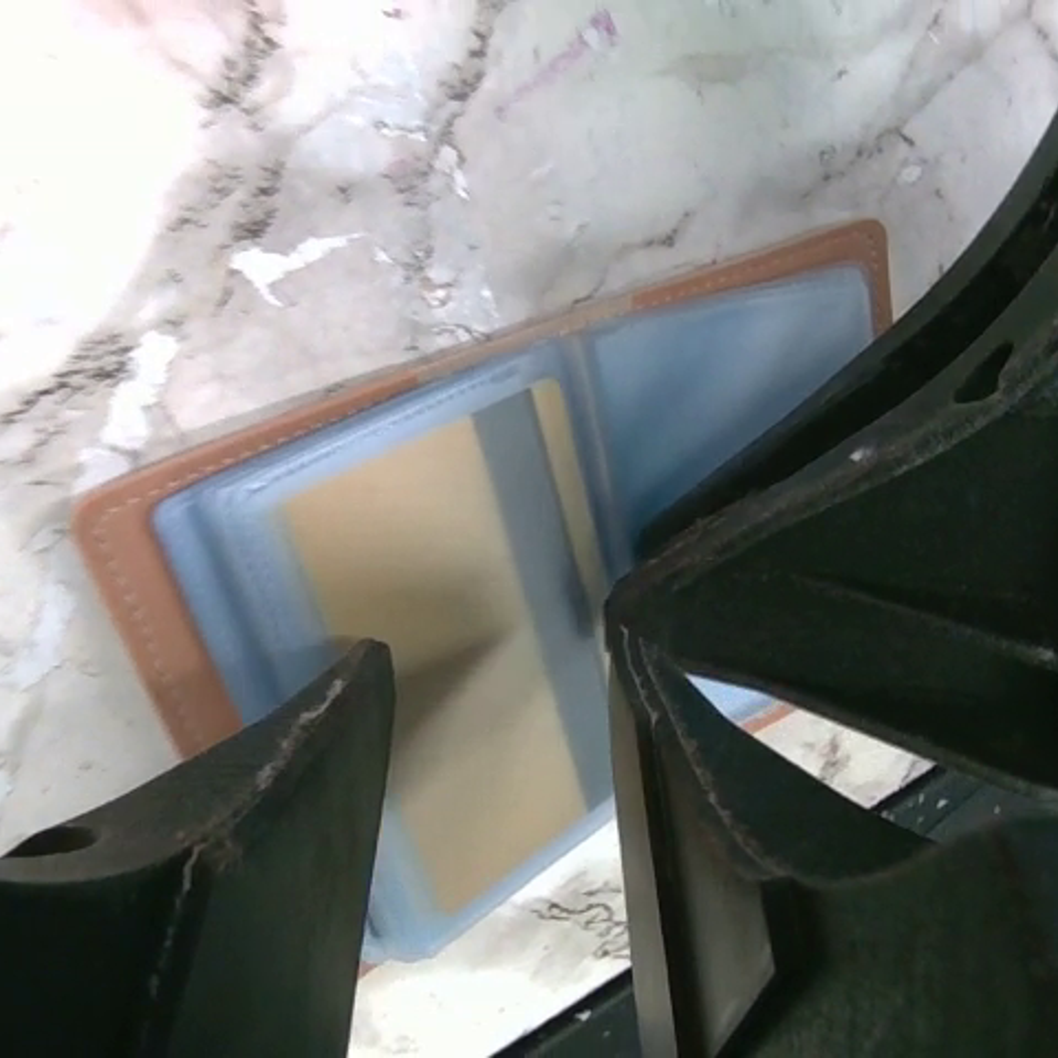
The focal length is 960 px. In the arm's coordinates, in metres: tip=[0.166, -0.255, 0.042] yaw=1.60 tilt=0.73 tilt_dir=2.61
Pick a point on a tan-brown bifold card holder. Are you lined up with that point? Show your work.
Tan-brown bifold card holder: at (415, 516)
Going straight down, the gripper lands at: (460, 622)
Offset right in the picture ≈ -0.007 m
Offset up in the picture ≈ 0.019 m
Picture right, in the arm's axes = (cos(yaw), sin(yaw)) = (cos(1.60), sin(1.60)) = (-0.029, 1.000)
Picture up, in the arm's axes = (-sin(yaw), cos(yaw)) = (-1.000, -0.029)
Move = offset right * picture right + offset up * picture up = -0.007 * (-0.029, 1.000) + 0.019 * (-1.000, -0.029) = (-0.019, -0.008) m
Target = tip + move = (0.166, -0.255) + (-0.019, -0.008) = (0.147, -0.263) m
Distance to move = sqrt((-0.019)^2 + (-0.008)^2) = 0.021 m
Lined up (within 0.02 m)? 0.021 >= 0.02, so no
